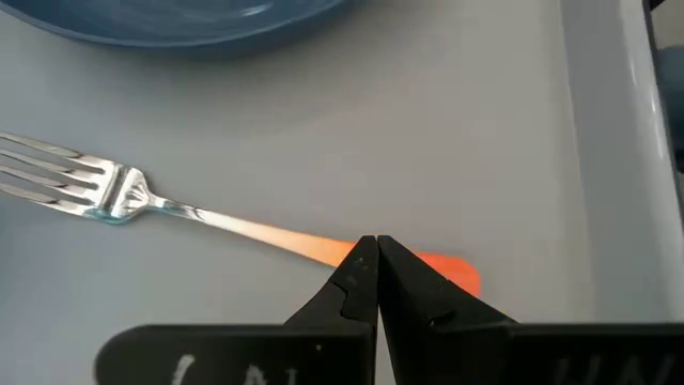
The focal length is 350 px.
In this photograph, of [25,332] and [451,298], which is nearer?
[451,298]

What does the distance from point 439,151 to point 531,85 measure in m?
0.053

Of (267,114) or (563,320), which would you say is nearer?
(563,320)

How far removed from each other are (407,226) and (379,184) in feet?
0.067

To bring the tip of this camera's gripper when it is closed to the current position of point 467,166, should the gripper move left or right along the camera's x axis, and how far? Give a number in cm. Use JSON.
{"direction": "right", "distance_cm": 4.1}

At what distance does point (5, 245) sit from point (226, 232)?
3.56 inches

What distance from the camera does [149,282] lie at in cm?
13.5

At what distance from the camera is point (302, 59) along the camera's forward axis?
0.157 meters

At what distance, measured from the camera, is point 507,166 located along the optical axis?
5.64 inches

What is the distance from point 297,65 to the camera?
156mm

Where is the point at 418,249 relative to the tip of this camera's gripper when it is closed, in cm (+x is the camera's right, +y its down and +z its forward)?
(1.9, 0.2, 2.6)

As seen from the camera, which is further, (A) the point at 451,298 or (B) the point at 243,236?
(B) the point at 243,236

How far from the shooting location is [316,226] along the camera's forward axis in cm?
13.9

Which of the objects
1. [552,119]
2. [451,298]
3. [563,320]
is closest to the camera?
[451,298]

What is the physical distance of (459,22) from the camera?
160mm

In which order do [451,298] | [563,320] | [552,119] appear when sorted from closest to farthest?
[451,298], [563,320], [552,119]

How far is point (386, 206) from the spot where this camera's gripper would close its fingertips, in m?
0.035

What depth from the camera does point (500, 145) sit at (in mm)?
145

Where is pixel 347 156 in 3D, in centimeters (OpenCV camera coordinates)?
(0.1, -1.7, 14.6)

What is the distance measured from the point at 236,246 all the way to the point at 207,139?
0.159ft

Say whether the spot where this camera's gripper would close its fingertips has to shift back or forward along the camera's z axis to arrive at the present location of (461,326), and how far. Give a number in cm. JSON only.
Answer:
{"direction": "back", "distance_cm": 5.3}

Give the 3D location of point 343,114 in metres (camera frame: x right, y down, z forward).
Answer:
(-0.001, -0.035, 0.150)

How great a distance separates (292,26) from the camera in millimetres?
133

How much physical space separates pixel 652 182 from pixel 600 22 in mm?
74

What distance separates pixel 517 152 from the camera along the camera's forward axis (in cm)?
14.5

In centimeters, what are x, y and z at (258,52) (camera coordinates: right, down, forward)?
(-3.9, -6.5, 15.6)

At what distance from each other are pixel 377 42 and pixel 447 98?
41 millimetres
